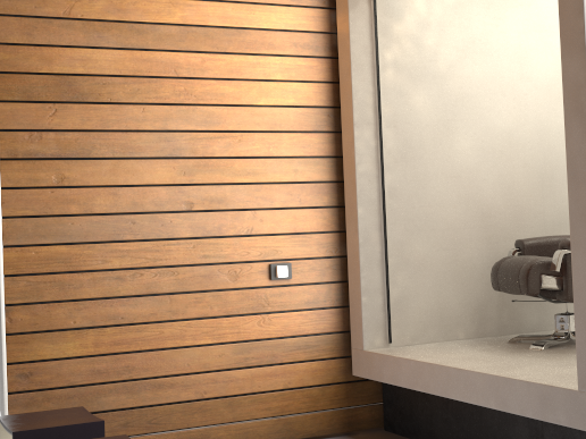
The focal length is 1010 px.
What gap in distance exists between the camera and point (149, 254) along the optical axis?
497cm

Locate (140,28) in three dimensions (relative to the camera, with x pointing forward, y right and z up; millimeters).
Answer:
(4987, -747, 938)

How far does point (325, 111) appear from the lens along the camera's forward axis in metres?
5.37

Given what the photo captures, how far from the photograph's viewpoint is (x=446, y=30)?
5.47 metres

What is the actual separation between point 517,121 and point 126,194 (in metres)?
2.24

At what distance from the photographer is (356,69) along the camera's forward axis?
5.25m

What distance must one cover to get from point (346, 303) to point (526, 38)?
1851 millimetres

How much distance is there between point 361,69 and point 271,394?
1.75 meters

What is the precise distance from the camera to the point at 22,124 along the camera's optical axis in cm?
476

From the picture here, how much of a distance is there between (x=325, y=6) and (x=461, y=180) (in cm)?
120

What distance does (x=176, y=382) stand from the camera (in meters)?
5.01

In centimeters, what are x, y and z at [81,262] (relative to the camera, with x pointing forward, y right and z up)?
(484, -100, -20)

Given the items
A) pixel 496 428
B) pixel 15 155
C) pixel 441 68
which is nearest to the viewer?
pixel 496 428

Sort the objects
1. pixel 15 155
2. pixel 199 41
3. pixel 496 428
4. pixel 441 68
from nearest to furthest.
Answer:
1. pixel 496 428
2. pixel 15 155
3. pixel 199 41
4. pixel 441 68

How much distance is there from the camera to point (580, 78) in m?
3.55

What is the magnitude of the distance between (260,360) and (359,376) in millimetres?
529

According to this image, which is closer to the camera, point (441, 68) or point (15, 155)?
point (15, 155)

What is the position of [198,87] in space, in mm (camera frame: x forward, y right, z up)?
(5095, -475, 664)

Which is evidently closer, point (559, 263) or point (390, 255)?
point (559, 263)

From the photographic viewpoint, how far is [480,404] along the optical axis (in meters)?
4.22

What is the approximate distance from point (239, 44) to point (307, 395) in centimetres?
185

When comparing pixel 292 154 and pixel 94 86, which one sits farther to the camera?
pixel 292 154

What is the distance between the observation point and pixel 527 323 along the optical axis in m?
5.62
